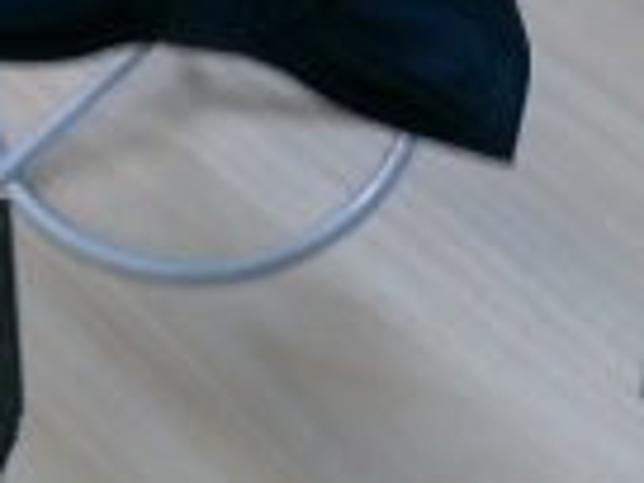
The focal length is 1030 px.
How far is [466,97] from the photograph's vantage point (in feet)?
0.625

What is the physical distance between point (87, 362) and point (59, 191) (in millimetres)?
51

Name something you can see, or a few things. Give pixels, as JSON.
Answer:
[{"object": "bow tie", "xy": [210, 26]}]

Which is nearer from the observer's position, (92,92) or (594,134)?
(92,92)

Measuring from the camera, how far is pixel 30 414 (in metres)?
0.267

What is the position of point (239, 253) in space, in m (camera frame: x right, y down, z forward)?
(-0.024, 0.003, 0.286)

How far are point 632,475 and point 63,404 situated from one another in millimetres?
147

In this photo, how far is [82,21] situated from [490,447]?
153 mm

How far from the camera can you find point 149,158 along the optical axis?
0.296 metres

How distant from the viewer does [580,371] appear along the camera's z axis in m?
0.279

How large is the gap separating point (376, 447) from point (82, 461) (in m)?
0.076

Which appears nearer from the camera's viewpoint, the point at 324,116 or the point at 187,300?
the point at 187,300

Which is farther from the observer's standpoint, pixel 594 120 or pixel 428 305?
pixel 594 120

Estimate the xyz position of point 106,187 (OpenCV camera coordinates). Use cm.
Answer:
(-6.2, -1.6, 29.2)

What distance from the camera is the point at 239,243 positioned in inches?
11.30

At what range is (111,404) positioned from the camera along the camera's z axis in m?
0.269

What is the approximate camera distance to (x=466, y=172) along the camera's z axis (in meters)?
0.298

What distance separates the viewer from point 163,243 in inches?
11.26
